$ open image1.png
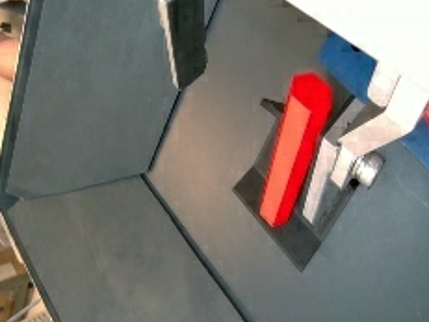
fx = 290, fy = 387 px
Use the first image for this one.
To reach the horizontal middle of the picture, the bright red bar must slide left.
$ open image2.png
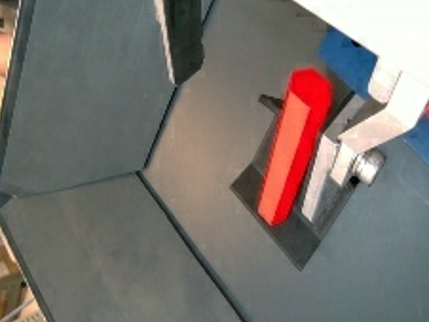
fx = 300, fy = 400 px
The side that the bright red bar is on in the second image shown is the right.
